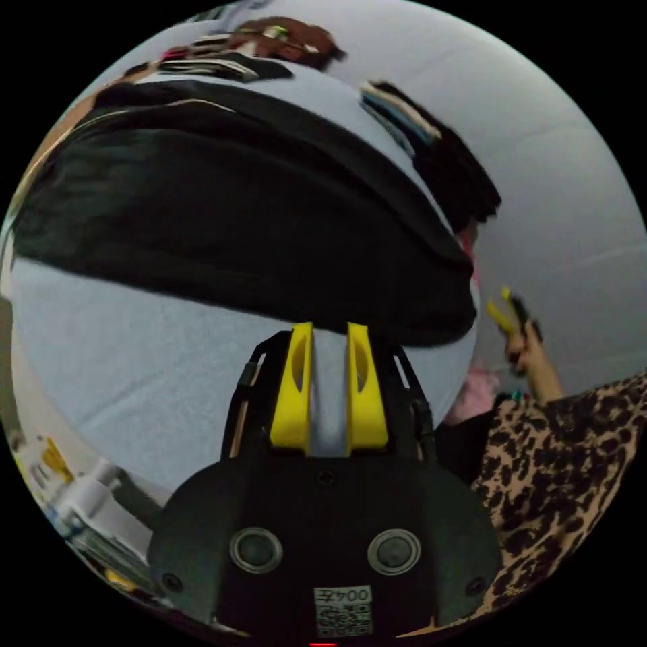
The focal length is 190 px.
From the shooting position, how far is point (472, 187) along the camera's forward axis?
1.500 feet

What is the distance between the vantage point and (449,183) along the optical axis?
51.0 centimetres

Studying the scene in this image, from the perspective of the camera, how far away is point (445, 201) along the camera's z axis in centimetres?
55.9
